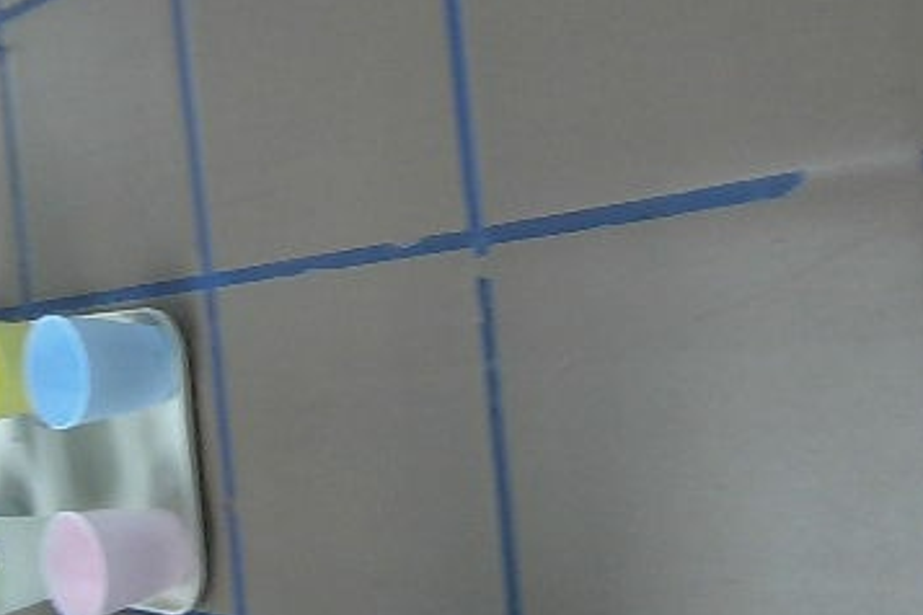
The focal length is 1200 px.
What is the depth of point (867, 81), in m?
0.50
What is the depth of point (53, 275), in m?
0.96
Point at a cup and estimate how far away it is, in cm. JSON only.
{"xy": [109, 559], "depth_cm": 79.5}
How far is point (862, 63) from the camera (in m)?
0.50
